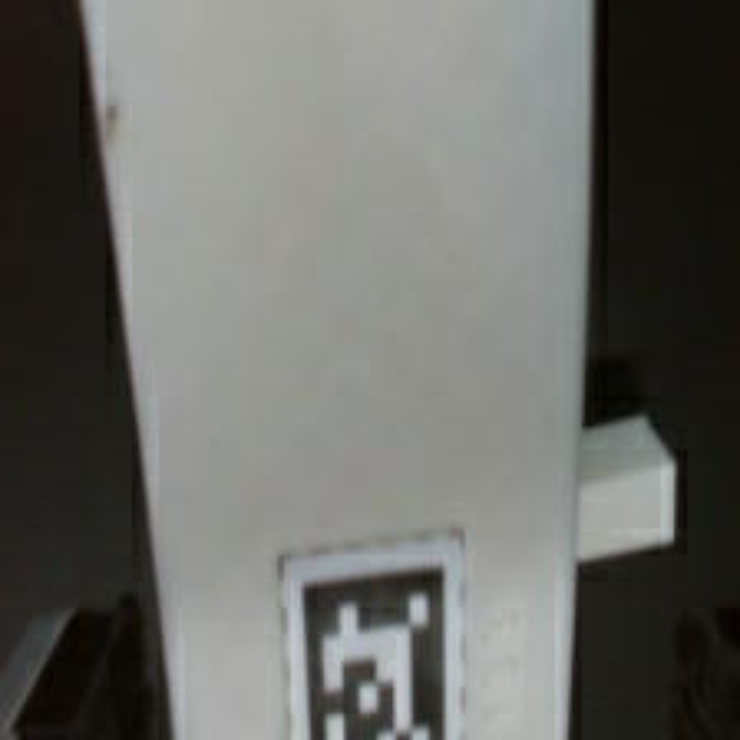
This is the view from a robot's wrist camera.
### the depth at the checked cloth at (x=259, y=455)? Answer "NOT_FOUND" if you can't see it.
NOT_FOUND

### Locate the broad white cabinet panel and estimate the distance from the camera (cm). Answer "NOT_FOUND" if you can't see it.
(x=348, y=298), 6.5 centimetres

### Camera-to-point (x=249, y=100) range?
Approximately 6.0 centimetres.

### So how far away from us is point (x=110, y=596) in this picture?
26.9 centimetres from the camera.

